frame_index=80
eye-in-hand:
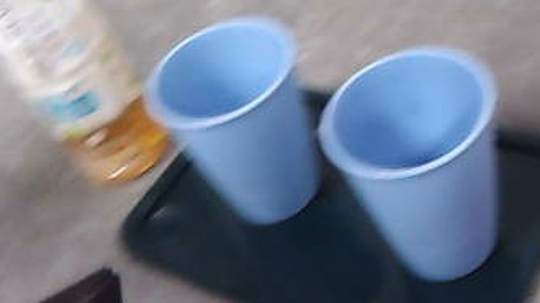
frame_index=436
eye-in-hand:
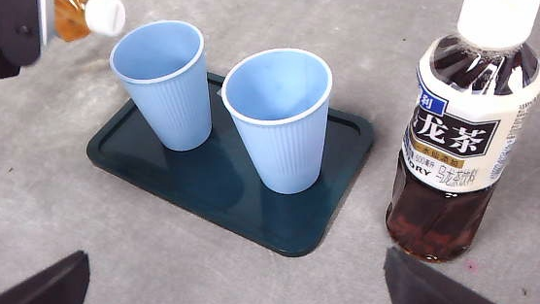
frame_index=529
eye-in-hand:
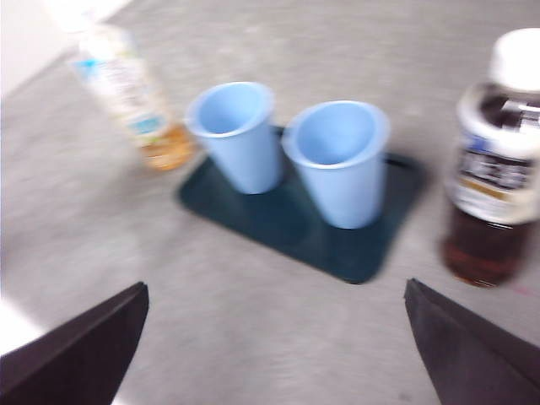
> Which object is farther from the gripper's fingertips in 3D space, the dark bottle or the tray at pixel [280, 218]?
tray
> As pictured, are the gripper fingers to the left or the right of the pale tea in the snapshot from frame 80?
right
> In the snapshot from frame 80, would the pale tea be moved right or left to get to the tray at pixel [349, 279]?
right
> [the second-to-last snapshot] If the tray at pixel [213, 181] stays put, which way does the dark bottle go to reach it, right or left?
left
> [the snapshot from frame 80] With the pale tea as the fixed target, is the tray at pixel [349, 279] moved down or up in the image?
up
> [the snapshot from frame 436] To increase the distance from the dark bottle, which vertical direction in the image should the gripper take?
down
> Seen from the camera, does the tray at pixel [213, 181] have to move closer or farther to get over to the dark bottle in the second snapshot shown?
closer
